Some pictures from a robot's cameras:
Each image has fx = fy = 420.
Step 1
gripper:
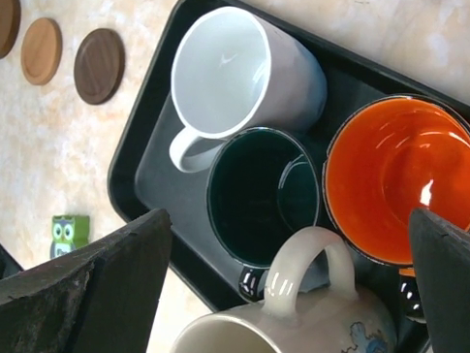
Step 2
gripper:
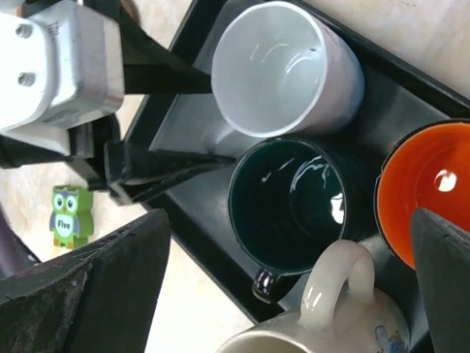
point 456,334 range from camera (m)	0.100
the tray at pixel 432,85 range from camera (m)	0.266
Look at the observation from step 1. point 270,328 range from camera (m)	0.197
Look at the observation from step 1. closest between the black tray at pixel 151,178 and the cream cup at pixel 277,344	cream cup
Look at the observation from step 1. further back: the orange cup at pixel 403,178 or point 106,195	point 106,195
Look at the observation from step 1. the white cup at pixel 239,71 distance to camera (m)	0.329
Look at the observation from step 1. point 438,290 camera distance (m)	0.111
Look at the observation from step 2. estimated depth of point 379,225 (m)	0.228
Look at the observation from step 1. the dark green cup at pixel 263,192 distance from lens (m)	0.315
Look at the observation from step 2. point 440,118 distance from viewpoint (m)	0.285
